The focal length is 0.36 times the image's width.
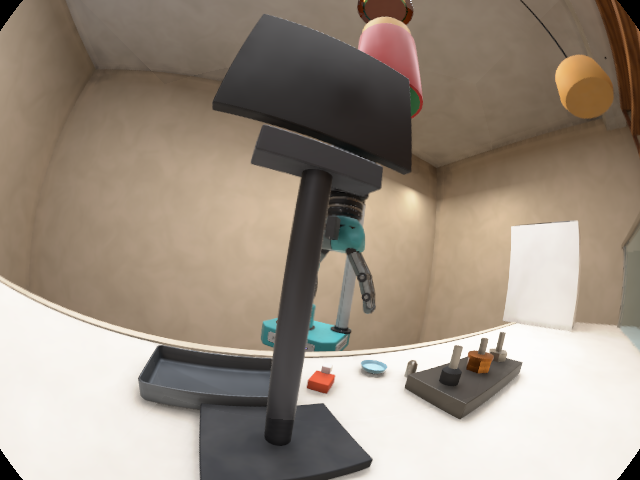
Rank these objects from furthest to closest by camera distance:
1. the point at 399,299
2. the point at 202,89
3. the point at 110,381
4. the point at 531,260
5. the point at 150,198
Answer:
1. the point at 399,299
2. the point at 202,89
3. the point at 150,198
4. the point at 531,260
5. the point at 110,381

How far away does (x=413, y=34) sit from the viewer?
1356mm

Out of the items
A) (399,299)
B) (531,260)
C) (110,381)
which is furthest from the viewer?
(399,299)

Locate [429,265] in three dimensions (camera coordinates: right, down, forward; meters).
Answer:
(1.841, 0.429, 3.560)

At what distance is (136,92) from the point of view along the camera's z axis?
6.039 ft

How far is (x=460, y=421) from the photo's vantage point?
0.213 meters

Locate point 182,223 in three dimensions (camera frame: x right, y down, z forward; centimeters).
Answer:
(-146.3, -17.6, 214.8)

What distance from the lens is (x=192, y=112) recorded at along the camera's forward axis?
2.180 meters

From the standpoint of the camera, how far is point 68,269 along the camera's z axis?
1.493 m

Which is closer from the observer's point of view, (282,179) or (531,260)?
(531,260)

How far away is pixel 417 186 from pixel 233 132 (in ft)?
9.520

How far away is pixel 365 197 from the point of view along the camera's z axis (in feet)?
1.153

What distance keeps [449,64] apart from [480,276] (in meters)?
2.712

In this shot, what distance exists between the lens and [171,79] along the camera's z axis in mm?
2033

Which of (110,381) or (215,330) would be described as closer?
(110,381)

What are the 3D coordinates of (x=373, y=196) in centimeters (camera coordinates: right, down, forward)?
(75.0, -61.0, 313.2)

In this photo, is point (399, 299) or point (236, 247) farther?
point (399, 299)

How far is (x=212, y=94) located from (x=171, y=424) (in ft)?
10.385

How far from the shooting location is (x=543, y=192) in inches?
74.65

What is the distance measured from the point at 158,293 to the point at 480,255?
13.507ft

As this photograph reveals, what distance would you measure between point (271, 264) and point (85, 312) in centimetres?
242.9

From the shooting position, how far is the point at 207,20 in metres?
1.319

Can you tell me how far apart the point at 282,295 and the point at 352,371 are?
1.056ft
